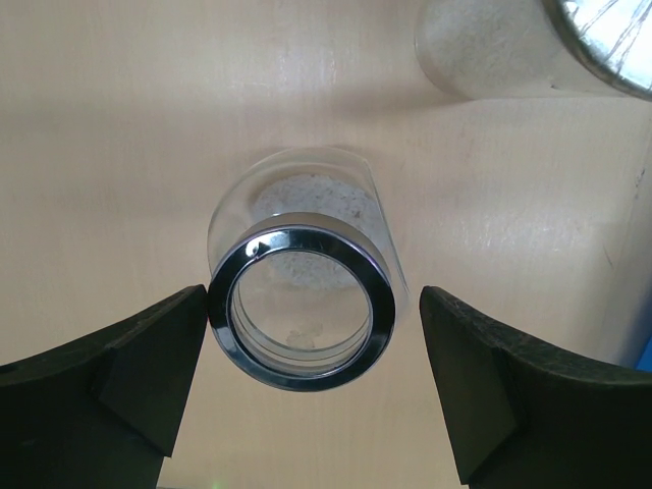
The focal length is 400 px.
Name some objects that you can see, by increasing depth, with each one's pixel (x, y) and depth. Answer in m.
- clear glass jar: [469, 49]; 0.206 m
- clear glass jar: [308, 289]; 0.260 m

